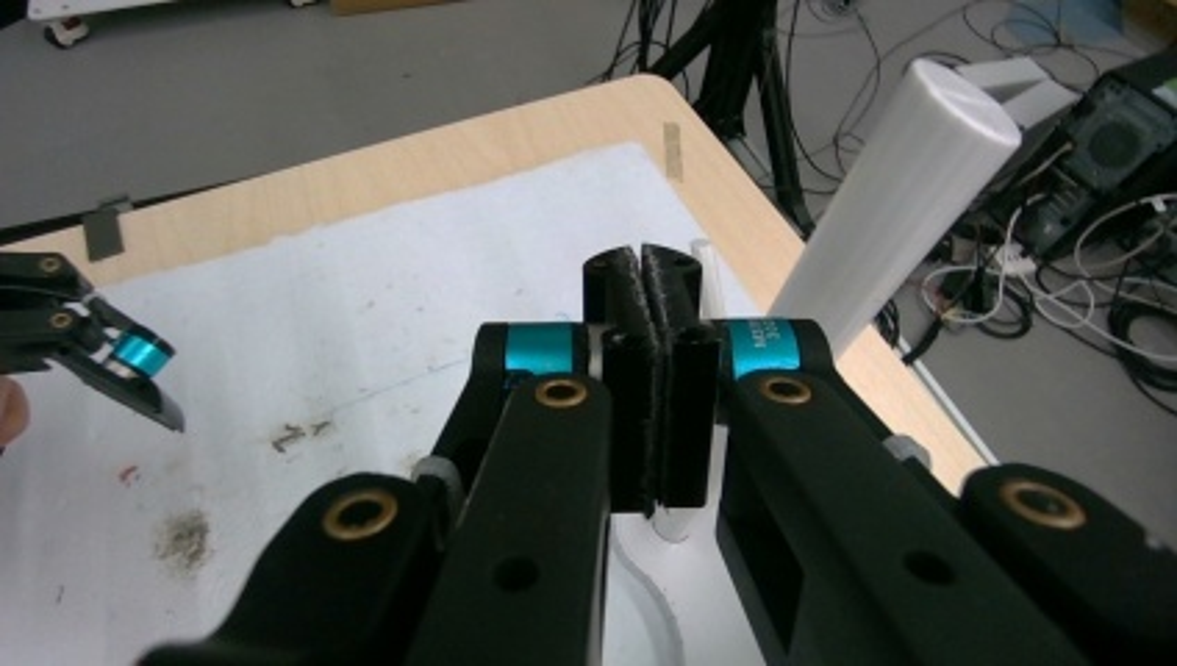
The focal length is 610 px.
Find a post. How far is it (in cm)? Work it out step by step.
Location: (895, 190)
Opposite edges: (844, 178), (938, 242)
Apparent span = √((938 - 844)² + (242 - 178)²) = 114 px
Actual span ≈ 1.9 cm
Depth = focal length · actual span / apparent span = 610 · 1.9 / 114 = 10.2 cm
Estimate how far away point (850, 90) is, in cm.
153.8
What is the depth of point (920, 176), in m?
0.093
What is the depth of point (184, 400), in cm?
33.0
